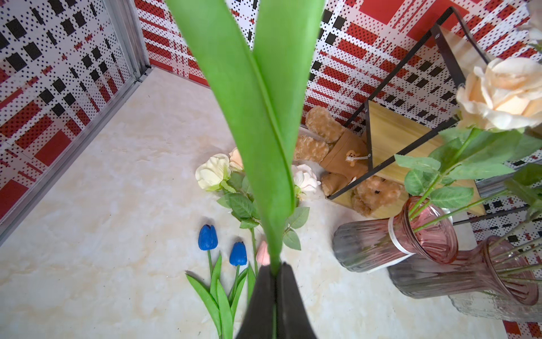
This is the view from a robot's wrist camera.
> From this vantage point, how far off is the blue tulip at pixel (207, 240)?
36.6 cm
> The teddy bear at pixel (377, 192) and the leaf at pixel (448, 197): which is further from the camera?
The teddy bear
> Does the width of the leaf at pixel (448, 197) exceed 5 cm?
No
